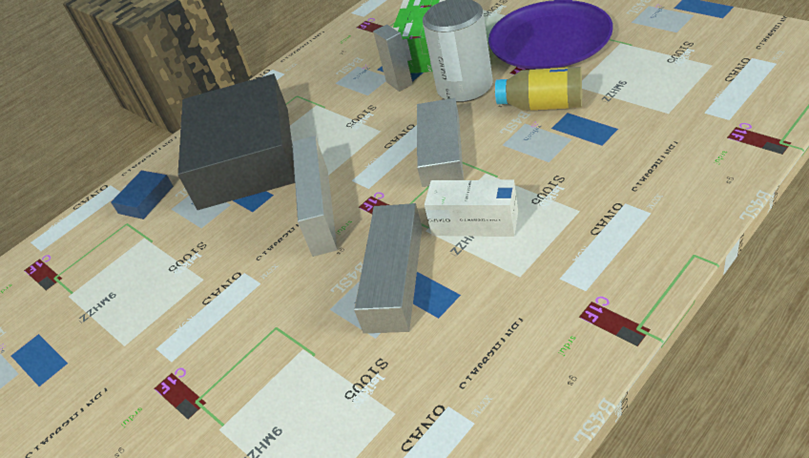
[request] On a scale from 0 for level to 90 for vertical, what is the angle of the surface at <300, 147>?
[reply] 0 degrees.
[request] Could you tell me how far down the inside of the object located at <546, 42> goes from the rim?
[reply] 0.5 inches.
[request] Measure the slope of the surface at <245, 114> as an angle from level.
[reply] 0 degrees.
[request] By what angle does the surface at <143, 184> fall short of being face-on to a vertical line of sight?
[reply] 0 degrees.
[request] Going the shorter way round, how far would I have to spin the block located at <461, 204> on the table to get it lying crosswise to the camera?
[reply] 12 degrees.
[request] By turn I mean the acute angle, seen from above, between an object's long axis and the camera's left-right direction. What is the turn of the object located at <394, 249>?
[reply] 84 degrees.
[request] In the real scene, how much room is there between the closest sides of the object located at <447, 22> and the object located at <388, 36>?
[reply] 1.5 inches.
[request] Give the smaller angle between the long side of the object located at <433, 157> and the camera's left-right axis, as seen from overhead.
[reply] 89 degrees.
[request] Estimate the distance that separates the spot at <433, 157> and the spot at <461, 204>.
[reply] 4.1 inches.
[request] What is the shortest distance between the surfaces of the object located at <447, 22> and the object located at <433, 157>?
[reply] 1.1 inches.
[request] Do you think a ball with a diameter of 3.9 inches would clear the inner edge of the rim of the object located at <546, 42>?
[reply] Yep.
